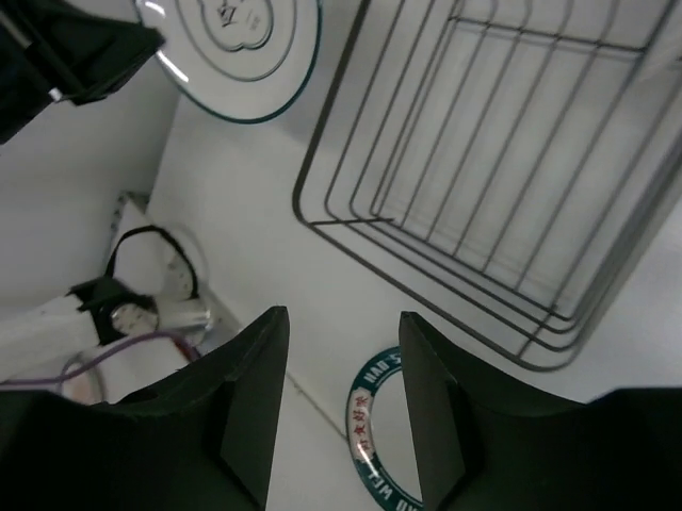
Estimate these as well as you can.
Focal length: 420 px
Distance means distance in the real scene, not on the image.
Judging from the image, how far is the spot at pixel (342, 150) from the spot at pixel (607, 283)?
0.30 metres

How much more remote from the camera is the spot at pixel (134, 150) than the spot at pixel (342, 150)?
0.33 metres

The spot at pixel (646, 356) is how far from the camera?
0.30 metres

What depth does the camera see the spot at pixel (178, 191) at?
0.69 metres

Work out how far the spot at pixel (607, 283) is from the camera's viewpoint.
0.31 metres

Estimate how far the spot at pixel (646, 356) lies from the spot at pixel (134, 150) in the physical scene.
0.85 metres

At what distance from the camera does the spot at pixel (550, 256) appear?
0.34 metres

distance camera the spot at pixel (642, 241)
0.30 metres

